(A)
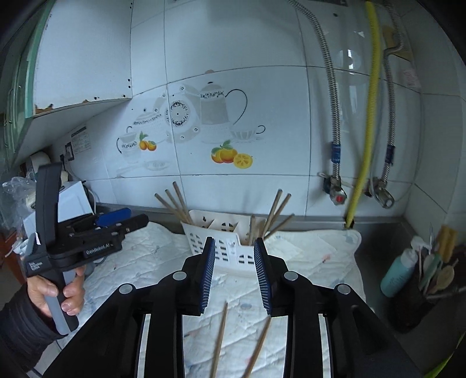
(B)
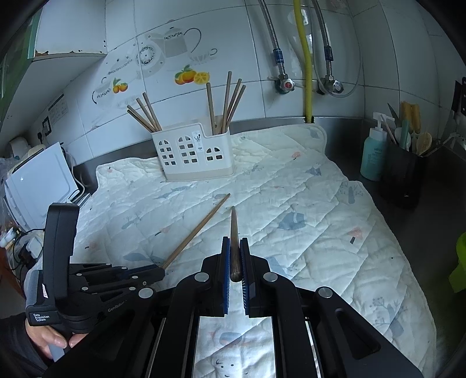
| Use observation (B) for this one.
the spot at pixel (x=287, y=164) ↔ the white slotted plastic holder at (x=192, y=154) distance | 238 millimeters |
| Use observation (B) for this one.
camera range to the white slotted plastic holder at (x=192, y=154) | 412 millimeters |
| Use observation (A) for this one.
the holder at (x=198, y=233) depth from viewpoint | 398 millimeters |
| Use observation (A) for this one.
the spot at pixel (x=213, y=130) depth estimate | 394 millimeters |
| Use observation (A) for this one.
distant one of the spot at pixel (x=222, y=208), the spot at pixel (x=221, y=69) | the spot at pixel (x=222, y=208) |
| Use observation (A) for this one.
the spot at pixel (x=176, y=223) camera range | 517 millimeters |
